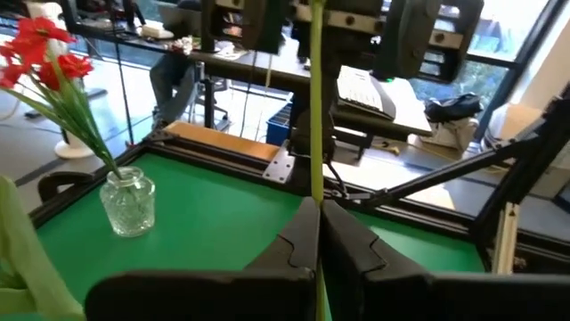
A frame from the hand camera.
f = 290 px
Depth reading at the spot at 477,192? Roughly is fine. Depth: 2.5 metres.
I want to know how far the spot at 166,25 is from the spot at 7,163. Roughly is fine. Estimated: 1.4 metres.
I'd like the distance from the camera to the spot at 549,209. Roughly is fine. Roughly 2.5 metres.
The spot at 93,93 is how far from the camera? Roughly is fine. Close to 2.9 metres.
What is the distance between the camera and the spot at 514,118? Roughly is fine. The depth is 2.8 metres.
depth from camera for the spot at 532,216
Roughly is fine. That's 2.4 metres.
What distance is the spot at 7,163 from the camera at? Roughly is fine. 1.9 metres or so.
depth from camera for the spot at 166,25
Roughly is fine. 2.1 metres from the camera.
